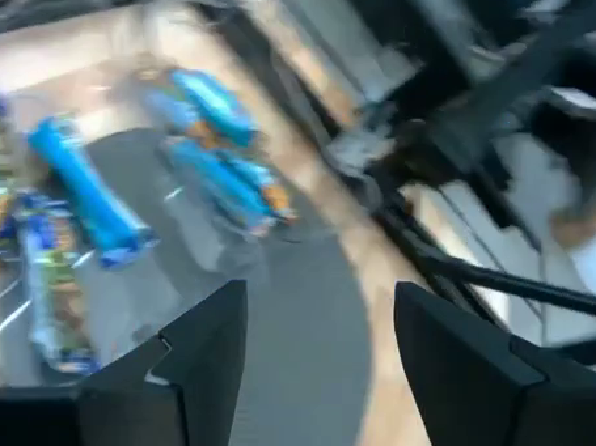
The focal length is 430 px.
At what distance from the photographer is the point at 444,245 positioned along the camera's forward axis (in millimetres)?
684

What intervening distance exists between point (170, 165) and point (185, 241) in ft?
0.261

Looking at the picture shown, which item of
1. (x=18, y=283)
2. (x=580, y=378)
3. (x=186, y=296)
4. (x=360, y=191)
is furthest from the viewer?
(x=360, y=191)

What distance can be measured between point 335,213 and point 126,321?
1.026 ft

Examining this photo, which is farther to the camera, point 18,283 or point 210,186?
point 210,186

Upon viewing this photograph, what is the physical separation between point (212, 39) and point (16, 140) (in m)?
0.311

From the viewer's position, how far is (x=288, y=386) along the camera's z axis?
0.389m

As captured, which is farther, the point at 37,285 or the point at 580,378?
the point at 37,285

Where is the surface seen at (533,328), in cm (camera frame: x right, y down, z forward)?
(40.4, 18.3, 73.7)

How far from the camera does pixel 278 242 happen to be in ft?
1.515

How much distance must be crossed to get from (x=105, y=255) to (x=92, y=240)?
0.016 m

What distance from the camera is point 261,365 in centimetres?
37.9

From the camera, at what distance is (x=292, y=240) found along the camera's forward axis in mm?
478

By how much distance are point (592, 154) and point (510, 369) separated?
0.222 m

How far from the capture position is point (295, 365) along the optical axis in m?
0.406

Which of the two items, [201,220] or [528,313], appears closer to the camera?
[201,220]

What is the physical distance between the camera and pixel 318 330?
0.446 m

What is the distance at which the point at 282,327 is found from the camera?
1.359ft

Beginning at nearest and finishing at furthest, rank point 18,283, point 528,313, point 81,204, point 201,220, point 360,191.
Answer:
point 18,283 < point 81,204 < point 201,220 < point 360,191 < point 528,313

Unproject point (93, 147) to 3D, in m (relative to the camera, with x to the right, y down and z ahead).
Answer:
(-0.177, -0.066, 0.359)

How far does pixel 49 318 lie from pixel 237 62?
39.7cm

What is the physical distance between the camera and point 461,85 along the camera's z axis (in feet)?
1.861

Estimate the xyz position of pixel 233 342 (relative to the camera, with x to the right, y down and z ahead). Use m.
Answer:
(-0.013, 0.025, 0.087)
